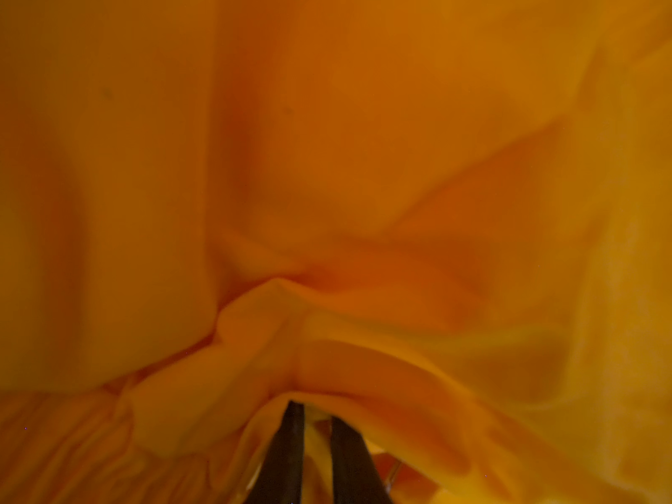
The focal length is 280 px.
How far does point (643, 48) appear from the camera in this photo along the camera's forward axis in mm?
69

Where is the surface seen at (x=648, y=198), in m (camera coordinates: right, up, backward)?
(0.077, 0.013, -0.075)

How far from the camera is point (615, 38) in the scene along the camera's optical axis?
0.069 metres

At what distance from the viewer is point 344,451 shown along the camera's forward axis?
6.9 centimetres

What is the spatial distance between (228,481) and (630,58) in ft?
0.517

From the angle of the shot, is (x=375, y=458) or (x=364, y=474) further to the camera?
(x=375, y=458)

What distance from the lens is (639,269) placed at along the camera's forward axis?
79 mm

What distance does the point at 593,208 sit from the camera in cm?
7.4

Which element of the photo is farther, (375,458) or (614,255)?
(375,458)

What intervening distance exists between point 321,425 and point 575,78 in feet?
0.376

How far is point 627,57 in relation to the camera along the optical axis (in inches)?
2.74

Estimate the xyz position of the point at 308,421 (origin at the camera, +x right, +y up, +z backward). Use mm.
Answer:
(-9, -52, -93)

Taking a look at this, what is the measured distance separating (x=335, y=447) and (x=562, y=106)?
3.77 inches

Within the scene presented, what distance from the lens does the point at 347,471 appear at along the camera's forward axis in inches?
2.52

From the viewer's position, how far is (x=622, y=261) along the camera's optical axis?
0.078 meters

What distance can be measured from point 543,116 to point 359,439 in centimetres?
8.7
